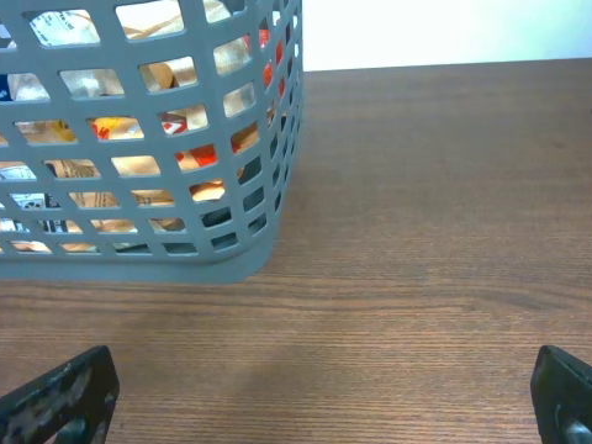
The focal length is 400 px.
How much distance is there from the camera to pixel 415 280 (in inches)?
11.21

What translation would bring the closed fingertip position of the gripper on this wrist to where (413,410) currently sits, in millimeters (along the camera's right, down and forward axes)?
(59, 71, 124)

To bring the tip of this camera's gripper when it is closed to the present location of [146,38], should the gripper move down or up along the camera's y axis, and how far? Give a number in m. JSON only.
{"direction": "up", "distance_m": 0.111}

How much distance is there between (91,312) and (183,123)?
16.9cm

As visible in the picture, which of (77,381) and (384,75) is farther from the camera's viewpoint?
(384,75)

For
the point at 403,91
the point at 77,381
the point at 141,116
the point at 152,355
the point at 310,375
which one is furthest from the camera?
the point at 403,91

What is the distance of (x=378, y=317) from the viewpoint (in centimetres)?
26.6

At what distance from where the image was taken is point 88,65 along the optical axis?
6.94 inches

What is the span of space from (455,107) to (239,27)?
1.159 feet

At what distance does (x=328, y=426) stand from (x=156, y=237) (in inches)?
6.12

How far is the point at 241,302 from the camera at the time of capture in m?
0.29

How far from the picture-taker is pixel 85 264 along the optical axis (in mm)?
309

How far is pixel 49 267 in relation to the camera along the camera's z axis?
0.32m

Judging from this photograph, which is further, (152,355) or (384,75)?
(384,75)

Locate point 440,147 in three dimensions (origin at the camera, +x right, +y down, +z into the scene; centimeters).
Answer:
(15.1, -7.8, 40.5)

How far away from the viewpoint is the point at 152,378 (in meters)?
0.26

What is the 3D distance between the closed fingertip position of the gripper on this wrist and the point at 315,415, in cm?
15.1

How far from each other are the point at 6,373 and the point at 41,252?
80mm

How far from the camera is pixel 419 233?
0.32 metres

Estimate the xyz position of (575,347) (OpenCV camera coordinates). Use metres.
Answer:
(0.171, 0.077, 0.231)

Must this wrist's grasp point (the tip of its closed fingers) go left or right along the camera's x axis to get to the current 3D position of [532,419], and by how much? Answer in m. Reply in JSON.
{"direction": "right", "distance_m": 0.120}

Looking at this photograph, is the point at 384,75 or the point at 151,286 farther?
the point at 384,75

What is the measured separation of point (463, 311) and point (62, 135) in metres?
0.26

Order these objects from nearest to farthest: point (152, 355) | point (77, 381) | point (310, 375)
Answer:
1. point (77, 381)
2. point (310, 375)
3. point (152, 355)

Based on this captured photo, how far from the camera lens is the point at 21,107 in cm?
19.1

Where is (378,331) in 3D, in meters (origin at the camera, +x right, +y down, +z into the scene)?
(0.054, 0.071, 0.258)

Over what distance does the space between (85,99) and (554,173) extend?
0.37 metres
